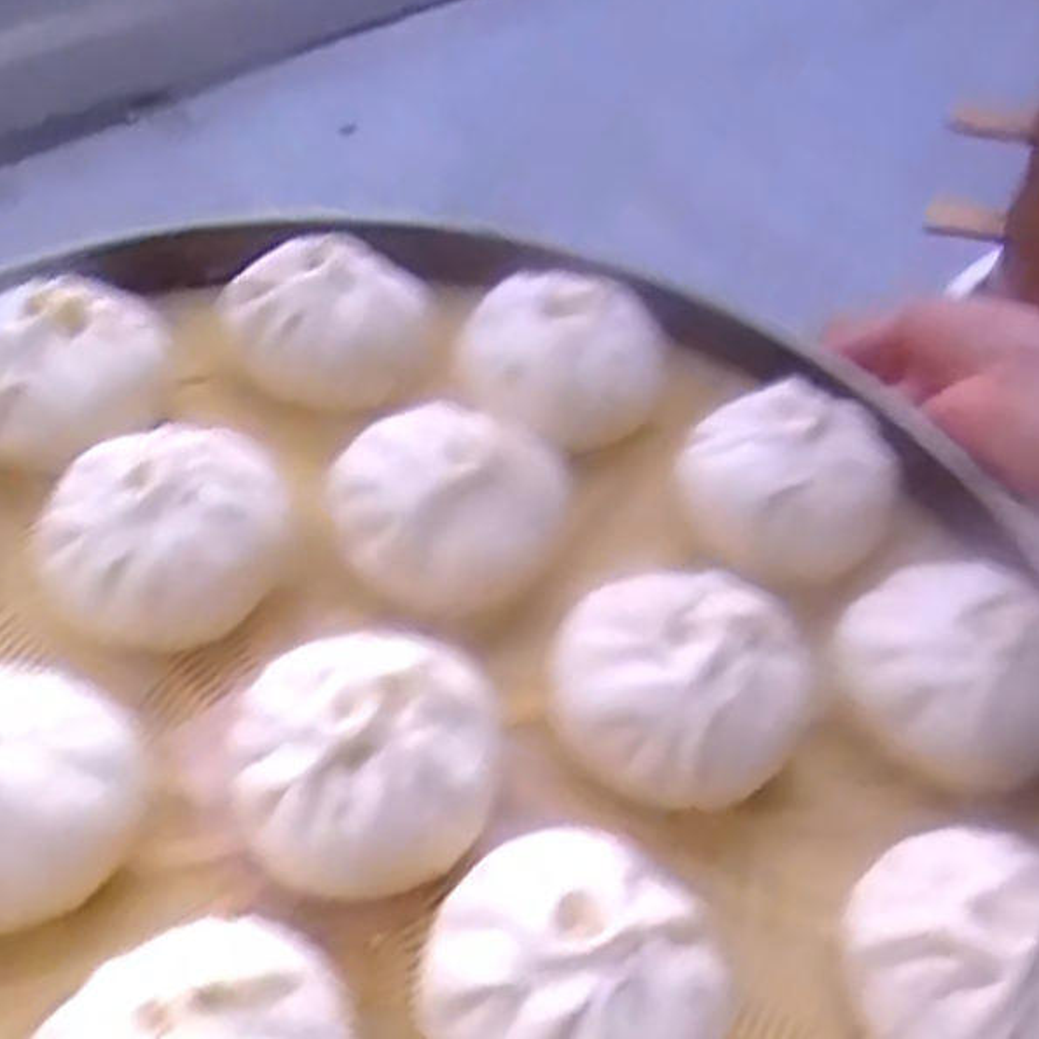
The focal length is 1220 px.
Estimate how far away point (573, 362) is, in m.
0.451
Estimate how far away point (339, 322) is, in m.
0.441
